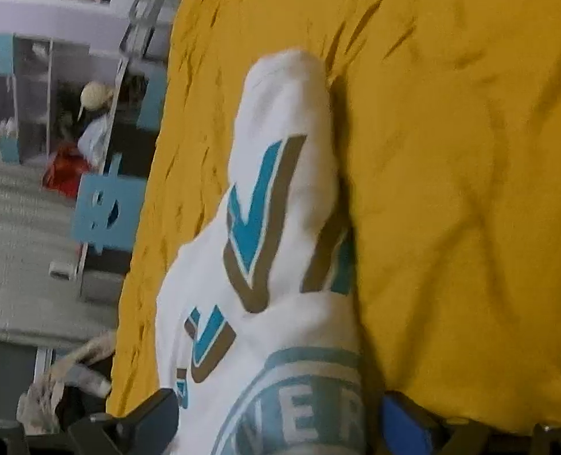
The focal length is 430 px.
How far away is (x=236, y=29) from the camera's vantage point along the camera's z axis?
25.79 inches

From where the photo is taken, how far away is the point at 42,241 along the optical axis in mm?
2607

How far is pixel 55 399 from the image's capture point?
2.022m

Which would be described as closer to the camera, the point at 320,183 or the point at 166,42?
the point at 320,183

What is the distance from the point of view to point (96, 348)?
2259 mm

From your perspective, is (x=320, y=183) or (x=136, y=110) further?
(x=136, y=110)

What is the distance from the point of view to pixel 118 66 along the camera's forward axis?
2080 millimetres

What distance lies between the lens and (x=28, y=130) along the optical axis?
2.528 metres

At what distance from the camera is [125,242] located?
6.874ft

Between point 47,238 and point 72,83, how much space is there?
1053 millimetres

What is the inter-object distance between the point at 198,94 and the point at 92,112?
73.81 inches

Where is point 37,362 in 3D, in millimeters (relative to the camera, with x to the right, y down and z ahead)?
(-1611, 831, 2404)

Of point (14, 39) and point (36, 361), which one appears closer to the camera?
point (14, 39)

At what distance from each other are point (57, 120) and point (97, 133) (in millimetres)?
494

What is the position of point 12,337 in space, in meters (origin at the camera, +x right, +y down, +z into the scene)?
(-1.719, 0.640, 2.300)

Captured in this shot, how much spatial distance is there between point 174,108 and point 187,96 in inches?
2.93

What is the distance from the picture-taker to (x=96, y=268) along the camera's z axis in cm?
222.0

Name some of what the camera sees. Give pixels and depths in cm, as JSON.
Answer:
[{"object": "shirt", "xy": [280, 232], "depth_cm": 18.6}]
